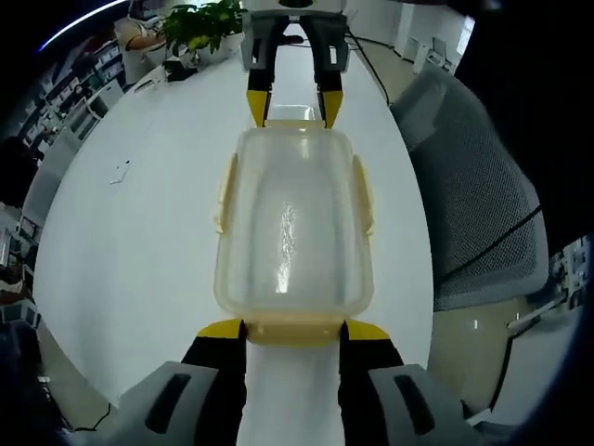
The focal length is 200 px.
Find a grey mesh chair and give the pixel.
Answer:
(473,204)

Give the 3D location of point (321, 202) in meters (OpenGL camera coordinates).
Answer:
(0.020, 0.021, -0.145)

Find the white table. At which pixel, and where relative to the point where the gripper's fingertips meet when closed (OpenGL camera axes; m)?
[139, 241], offset (-0.240, 0.033, -0.113)

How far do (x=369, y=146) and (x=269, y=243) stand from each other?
0.886 feet

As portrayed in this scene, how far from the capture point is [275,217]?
0.141m

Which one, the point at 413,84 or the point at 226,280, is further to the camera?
the point at 413,84

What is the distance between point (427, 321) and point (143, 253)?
41.0 cm

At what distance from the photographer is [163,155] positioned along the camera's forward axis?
30.6cm

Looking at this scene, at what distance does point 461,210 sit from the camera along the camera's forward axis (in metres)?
0.202

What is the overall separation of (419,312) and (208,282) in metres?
0.267

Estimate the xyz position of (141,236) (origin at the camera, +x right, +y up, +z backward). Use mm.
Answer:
(-240, -11, -240)

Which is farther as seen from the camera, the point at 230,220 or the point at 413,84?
the point at 413,84

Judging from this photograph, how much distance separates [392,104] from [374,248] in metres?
0.372

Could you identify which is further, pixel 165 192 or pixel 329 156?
pixel 165 192

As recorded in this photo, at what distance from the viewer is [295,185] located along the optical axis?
15.0 cm

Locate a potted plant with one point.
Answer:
[200, 29]

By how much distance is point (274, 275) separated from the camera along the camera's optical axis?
0.127 m

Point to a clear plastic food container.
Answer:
(293,223)

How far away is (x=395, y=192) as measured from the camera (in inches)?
10.40

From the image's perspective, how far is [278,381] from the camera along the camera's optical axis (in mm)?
172

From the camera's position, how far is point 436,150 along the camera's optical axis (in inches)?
10.42
